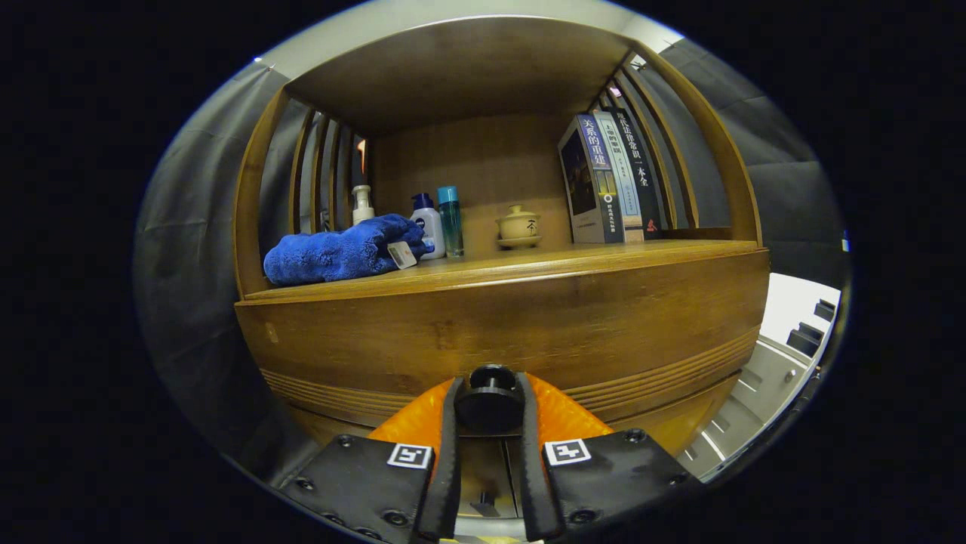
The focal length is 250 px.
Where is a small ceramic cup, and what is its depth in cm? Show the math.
Pixel: (518, 224)
Endpoints: (497, 223), (538, 219)
Size in pixels = √((538 - 497)² + (223 - 219)²) = 41 px
Actual size ≈ 7.3 cm
Depth = focal length · actual size / size in pixels = 250 · 7.3 / 41 = 44.5 cm
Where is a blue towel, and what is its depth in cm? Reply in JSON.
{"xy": [327, 255], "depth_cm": 19.9}
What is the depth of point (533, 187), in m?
0.488
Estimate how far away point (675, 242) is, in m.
0.211
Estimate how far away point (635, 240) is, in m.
0.317
